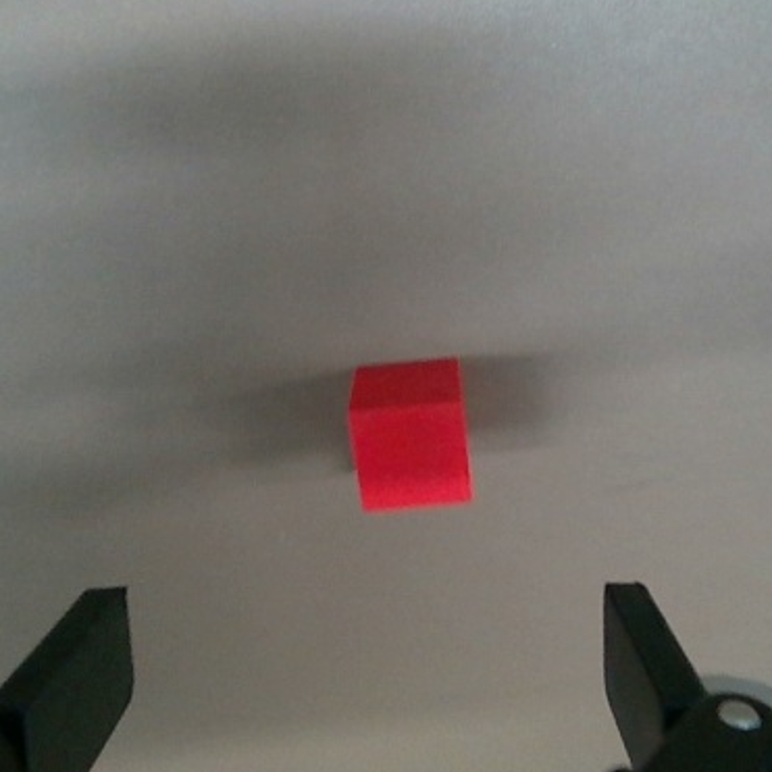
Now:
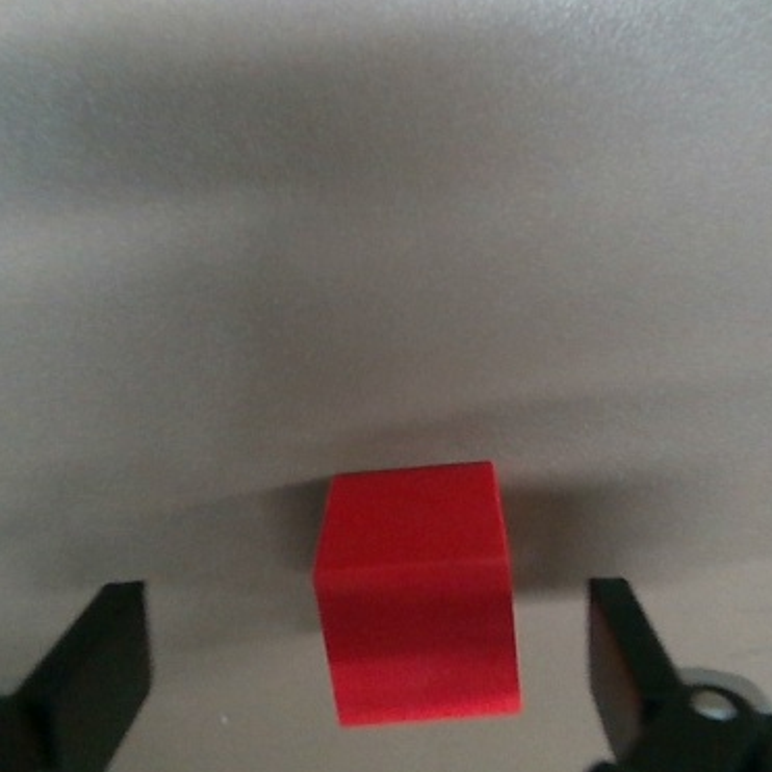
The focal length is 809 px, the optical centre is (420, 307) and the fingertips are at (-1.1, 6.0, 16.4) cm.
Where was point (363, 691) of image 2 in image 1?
[377, 490]
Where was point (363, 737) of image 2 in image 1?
[378, 519]
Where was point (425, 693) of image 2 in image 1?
[415, 491]
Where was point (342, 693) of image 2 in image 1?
[364, 491]
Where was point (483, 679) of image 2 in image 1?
[450, 481]
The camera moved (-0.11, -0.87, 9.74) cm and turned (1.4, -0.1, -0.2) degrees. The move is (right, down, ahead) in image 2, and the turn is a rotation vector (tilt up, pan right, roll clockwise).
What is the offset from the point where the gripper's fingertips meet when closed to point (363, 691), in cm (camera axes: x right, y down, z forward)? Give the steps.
In image 1: (377, 490)
Lens distortion: small
Without the rotation = (377, 490) rotated by (-1.4, 0.1, 0.2) degrees = (377, 511)
Disparity in y = 511 - 691 = -180 px
Pixels from centre = 511 - 307 = 204 px
Depth = (focal length · move down - pixels from centre · move ahead) / disparity = (809 · (-0.87) - 204 · 9.74) / (-180) = (-703.83 - 1986.96) / (-180) = -2690.79 / (-180) = 14.9 cm
Right of the camera = (x - centre x) · depth / focal length = (363 - 420) · 14.9 / 809 = -1.0 cm
Down from the camera = (y - centre y) · depth / focal length = (691 - 307) · 14.9 / 809 = 7.1 cm
Offset = (right, down, depth) - fingertips = (-1.0, 7.1, 14.9) - (-1.1, 6.0, 16.4) = (0.1, 1.1, -1.5) cm
Between the fingers? yes
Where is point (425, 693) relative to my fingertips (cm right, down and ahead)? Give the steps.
In image 1: (415, 491)
Lens distortion: small
Without the rotation = (415, 491) rotated by (-1.4, 0.1, 0.2) degrees = (416, 512)
Disparity in y = 512 - 693 = -181 px
Pixels from centre = 512 - 307 = 205 px
Depth = (focal length · move down - pixels from centre · move ahead) / disparity = (809 · (-0.87) - 205 · 9.74) / (-181) = (-703.83 - 1996.7) / (-181) = -2700.53 / (-181) = 14.9 cm
Right of the camera = (x - centre x) · depth / focal length = (425 - 420) · 14.9 / 809 = 0.1 cm
Down from the camera = (y - centre y) · depth / focal length = (693 - 307) · 14.9 / 809 = 7.1 cm
Offset = (right, down, depth) - fingertips = (0.1, 7.1, 14.9) - (-1.1, 6.0, 16.4) = (1.2, 1.1, -1.5) cm
Between the fingers? maybe
